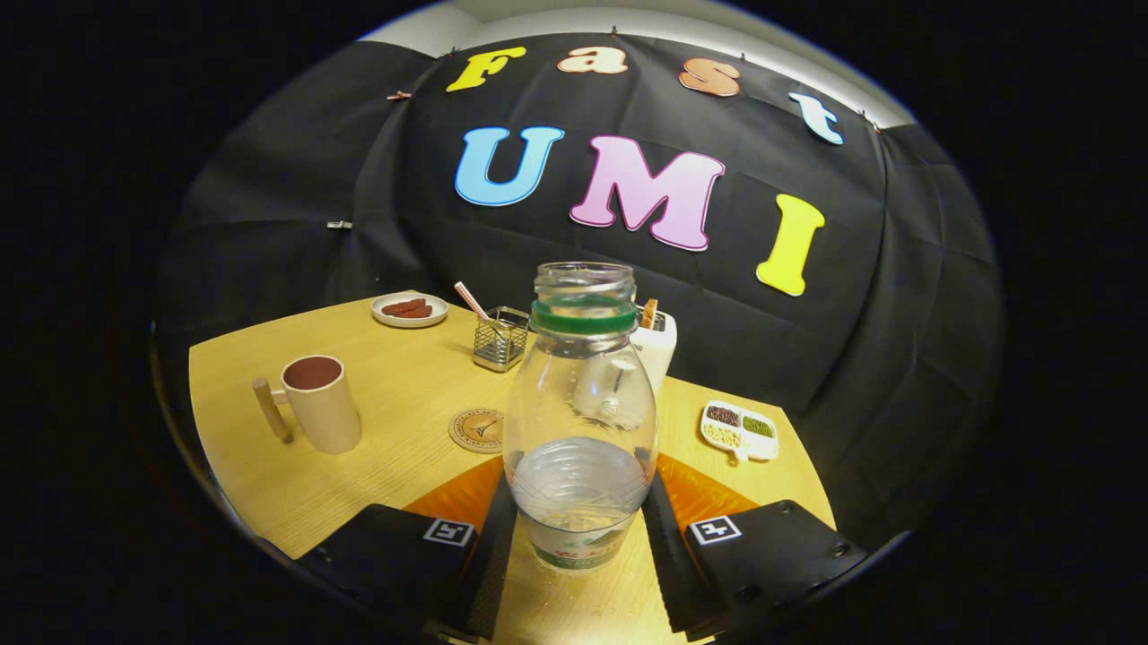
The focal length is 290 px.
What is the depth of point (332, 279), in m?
0.845
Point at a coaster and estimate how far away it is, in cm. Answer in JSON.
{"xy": [476, 424], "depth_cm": 33.6}
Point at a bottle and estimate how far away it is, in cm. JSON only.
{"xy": [579, 437], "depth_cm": 9.2}
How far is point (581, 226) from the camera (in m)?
0.688
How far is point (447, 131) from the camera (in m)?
0.688
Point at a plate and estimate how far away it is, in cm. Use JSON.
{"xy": [384, 301], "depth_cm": 65.4}
